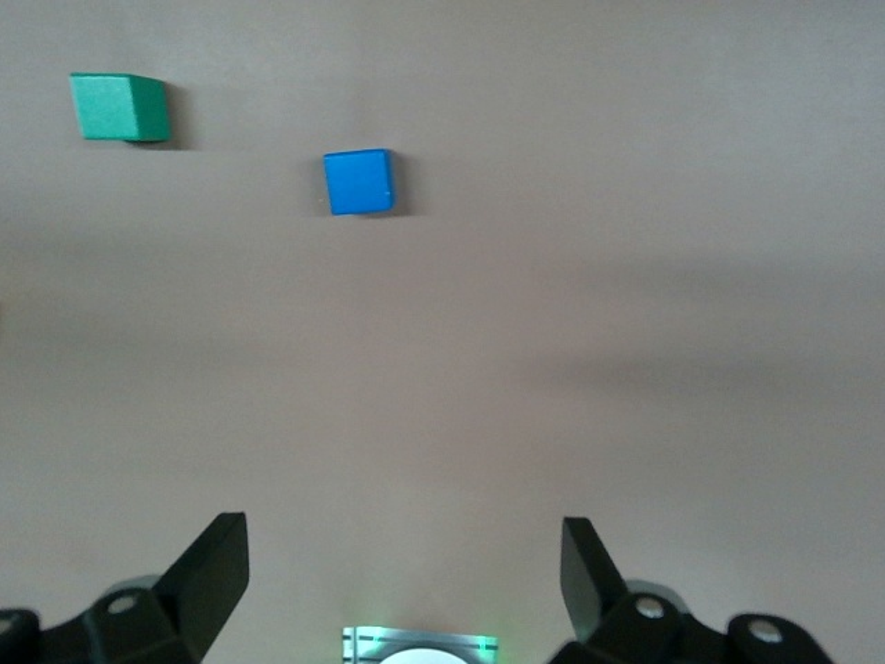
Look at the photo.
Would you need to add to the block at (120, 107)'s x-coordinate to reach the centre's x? yes
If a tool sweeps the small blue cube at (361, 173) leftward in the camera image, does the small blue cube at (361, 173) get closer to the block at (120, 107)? yes
